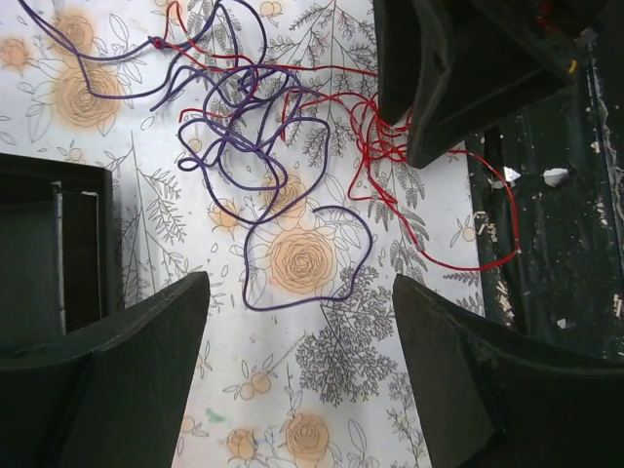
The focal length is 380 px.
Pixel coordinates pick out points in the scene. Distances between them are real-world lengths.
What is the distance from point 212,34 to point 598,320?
30.0cm

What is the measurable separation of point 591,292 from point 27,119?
1.214ft

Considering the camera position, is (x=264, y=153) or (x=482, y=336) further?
(x=264, y=153)

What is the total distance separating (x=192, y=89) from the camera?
24.0 cm

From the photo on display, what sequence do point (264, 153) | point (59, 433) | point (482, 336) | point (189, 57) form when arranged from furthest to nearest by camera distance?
1. point (189, 57)
2. point (264, 153)
3. point (482, 336)
4. point (59, 433)

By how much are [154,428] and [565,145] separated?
0.881ft

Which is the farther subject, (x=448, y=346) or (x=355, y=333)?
(x=355, y=333)

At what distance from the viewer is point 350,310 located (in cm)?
23.2

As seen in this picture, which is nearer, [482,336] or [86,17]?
[482,336]

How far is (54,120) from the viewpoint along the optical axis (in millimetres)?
240

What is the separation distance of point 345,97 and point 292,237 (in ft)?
0.307

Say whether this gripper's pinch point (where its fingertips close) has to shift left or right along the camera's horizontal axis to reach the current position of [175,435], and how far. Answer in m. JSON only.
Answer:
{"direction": "left", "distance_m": 0.037}

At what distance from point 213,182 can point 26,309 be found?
0.138 m

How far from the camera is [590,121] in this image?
0.237 metres

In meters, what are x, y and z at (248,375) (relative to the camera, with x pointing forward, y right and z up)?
(0.232, -0.034, -0.084)

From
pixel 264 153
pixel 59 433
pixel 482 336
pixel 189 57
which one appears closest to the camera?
pixel 59 433

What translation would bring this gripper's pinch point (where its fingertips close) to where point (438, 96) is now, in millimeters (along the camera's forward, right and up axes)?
(7, 56, 76)

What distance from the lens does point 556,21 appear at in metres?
0.148

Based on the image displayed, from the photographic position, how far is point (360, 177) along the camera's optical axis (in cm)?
23.6

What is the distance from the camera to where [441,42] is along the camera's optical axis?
0.128 meters

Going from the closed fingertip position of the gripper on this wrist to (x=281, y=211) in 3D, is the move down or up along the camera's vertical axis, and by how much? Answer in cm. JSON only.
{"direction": "up", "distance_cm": 3.4}

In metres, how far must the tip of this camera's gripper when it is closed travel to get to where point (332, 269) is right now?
0.086

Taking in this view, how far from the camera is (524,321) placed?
236 mm

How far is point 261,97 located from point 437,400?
0.655ft

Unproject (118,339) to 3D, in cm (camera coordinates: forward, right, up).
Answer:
(8.1, -4.0, -2.2)

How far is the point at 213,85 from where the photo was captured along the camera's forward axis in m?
0.239

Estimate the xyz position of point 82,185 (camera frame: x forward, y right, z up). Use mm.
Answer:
(199, -116, 27)
